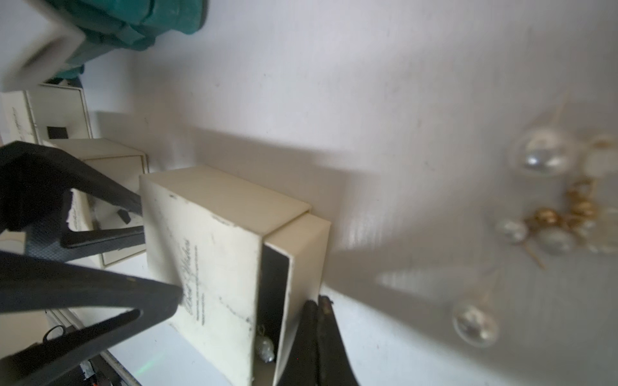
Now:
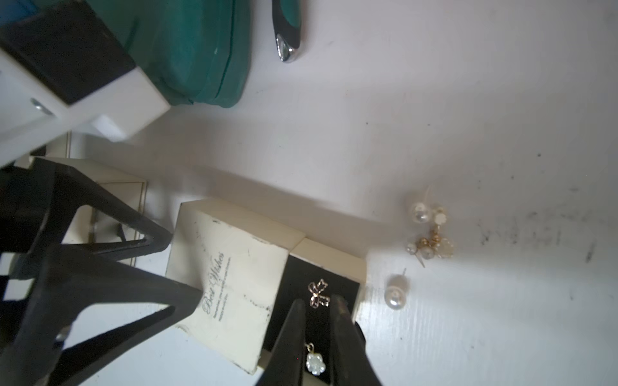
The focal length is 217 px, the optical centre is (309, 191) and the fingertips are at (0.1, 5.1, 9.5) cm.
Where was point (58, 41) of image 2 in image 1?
out of view
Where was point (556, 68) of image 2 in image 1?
out of view
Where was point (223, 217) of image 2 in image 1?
[187, 191]
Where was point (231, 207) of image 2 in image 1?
[212, 176]
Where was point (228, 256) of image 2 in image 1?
[193, 243]
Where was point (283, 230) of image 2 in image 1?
[270, 204]
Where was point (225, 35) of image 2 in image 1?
out of view
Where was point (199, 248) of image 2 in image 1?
[166, 233]
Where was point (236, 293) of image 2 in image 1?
[211, 294]
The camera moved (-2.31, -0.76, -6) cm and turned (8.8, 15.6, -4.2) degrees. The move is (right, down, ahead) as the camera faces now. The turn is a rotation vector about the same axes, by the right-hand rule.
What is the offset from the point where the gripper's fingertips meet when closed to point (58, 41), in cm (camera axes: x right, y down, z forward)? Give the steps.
In image 1: out of view, so can't triangulate
Depth by eye ≈ 8.4 cm
Right of the camera ≈ -9.8 cm
Down from the camera ≈ -5.4 cm
From the fingertips = (right, down, depth) - fingertips = (-9.8, -5.4, 8.4) - (0.1, 5.1, 9.5) = (-9.9, -10.5, -1.1) cm
Between the fingers? no
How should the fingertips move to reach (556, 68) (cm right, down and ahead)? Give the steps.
In image 1: out of view, so can't triangulate
Depth by eye ≈ 11.9 cm
Right of the camera ≈ 13.6 cm
Down from the camera ≈ -6.3 cm
From the fingertips = (right, down, depth) - fingertips = (13.6, -6.3, 11.9) - (0.1, 5.1, 9.5) = (13.5, -11.4, 2.4) cm
Between the fingers? no
